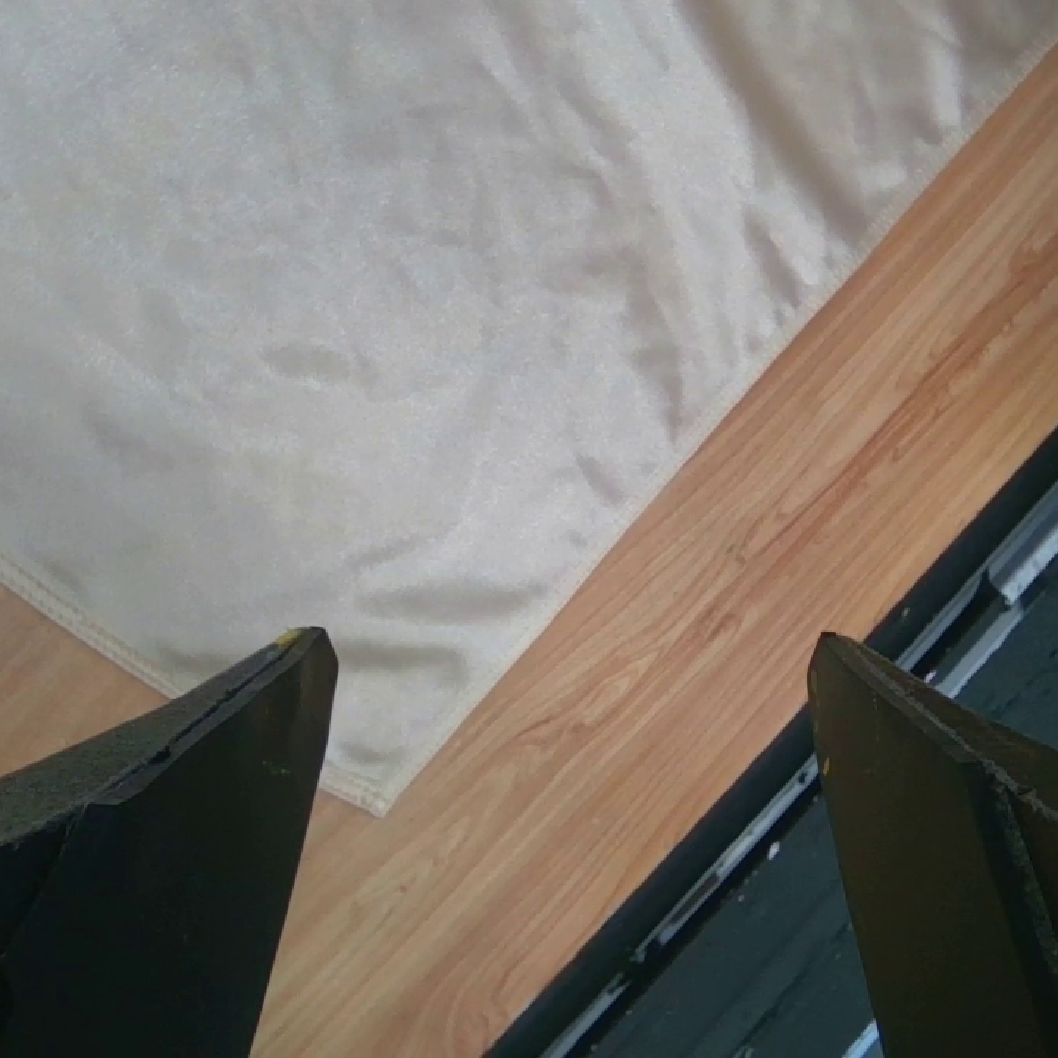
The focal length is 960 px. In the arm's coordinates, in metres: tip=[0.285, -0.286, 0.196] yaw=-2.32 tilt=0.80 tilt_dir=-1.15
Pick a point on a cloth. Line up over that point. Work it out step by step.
Cloth: at (271, 303)
Where the gripper would land: (366, 512)
Error right in the picture: about -0.029 m
Error up in the picture: about 0.068 m
Picture right, in the arm's axes = (cos(yaw), sin(yaw)) = (cos(-2.32), sin(-2.32)) = (-0.681, -0.732)
Picture up, in the arm's axes = (-sin(yaw), cos(yaw)) = (0.732, -0.681)
Move = error right * picture right + error up * picture up = -0.029 * (-0.681, -0.732) + 0.068 * (0.732, -0.681) = (0.070, -0.025) m
New position = tip + move = (0.285, -0.286) + (0.070, -0.025) = (0.355, -0.311) m
Length of the move = sqrt(0.070^2 + (-0.025)^2) = 0.074 m
Lined up before moving (within 0.02 m)? 0.074 >= 0.02, so no
